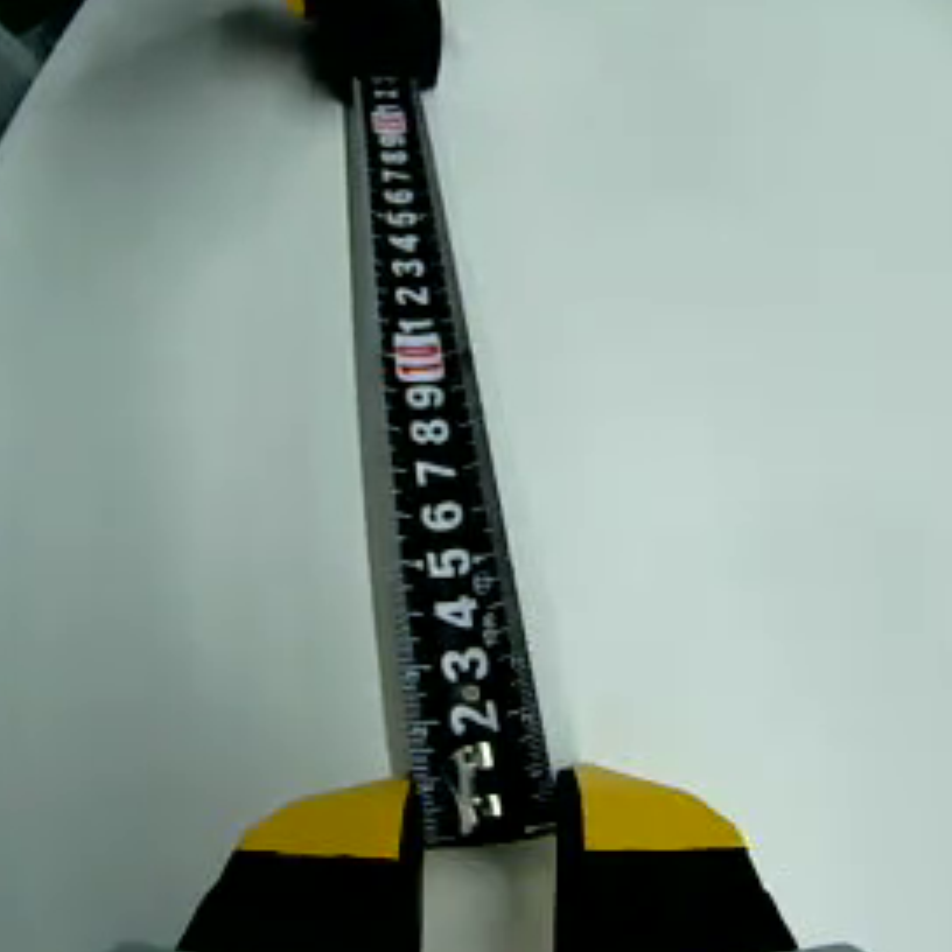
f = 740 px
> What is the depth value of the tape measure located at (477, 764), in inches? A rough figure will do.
5 in
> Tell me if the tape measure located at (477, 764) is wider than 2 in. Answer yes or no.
No
